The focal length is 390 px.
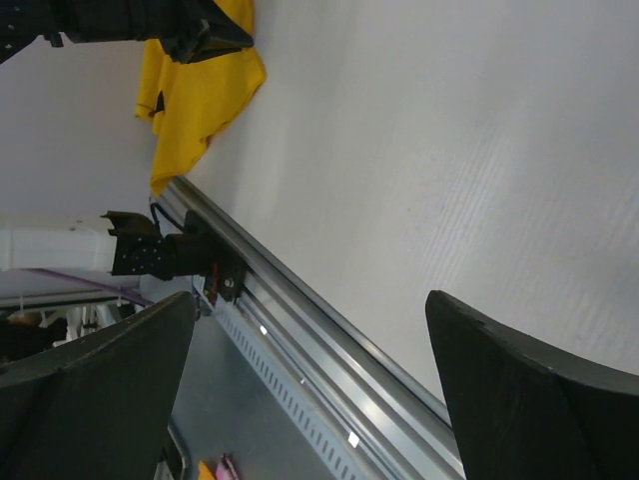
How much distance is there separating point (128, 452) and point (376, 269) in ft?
0.890

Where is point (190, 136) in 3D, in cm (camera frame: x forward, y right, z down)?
(63.2, -20.9, -17.3)

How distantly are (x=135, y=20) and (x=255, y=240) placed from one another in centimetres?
27.2

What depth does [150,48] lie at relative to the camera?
0.687m

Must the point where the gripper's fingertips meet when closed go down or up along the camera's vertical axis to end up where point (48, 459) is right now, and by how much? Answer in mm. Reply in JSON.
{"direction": "down", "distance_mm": 18}

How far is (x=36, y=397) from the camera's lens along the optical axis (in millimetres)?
64

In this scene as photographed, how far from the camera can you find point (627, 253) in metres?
0.211

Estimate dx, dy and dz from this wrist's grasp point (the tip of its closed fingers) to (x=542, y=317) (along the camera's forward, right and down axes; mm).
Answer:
(95, 144, 26)

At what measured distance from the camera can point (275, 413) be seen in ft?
1.589

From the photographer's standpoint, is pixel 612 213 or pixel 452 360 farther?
pixel 612 213

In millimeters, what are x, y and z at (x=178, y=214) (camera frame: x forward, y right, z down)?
(707, -256, -52)

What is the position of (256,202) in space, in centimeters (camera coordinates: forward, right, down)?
(50.2, -8.1, -5.2)

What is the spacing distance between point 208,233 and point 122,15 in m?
0.298

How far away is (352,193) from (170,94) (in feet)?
1.606

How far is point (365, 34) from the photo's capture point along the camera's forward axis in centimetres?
35.1

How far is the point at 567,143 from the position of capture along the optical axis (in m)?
0.231

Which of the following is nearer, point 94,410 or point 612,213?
point 94,410

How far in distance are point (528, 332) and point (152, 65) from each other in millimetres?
735

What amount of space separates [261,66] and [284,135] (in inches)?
4.04

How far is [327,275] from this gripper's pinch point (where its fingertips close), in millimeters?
251

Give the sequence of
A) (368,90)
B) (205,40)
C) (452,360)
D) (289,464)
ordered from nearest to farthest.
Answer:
(452,360)
(368,90)
(205,40)
(289,464)

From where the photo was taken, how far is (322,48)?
395 mm

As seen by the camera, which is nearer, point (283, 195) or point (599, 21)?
point (599, 21)

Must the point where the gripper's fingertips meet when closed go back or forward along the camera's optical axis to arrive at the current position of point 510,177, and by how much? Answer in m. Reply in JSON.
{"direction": "forward", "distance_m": 0.108}

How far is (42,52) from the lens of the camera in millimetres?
612

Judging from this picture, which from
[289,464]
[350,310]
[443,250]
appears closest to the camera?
[443,250]

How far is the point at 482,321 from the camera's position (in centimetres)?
11.0
